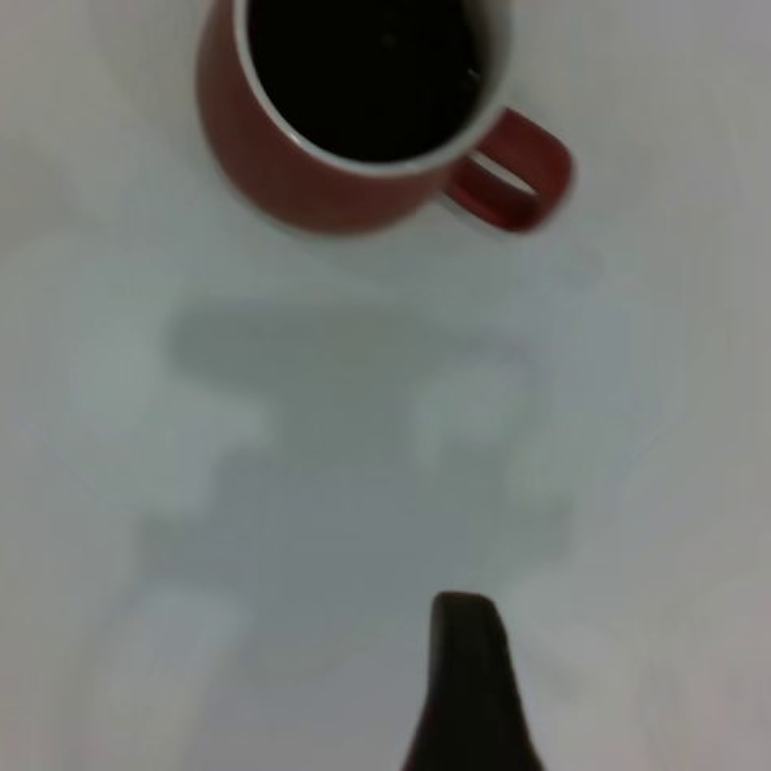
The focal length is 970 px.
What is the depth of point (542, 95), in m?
0.37
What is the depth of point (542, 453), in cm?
37.4
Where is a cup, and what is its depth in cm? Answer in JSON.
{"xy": [283, 179], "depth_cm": 30.6}
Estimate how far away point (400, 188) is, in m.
0.29
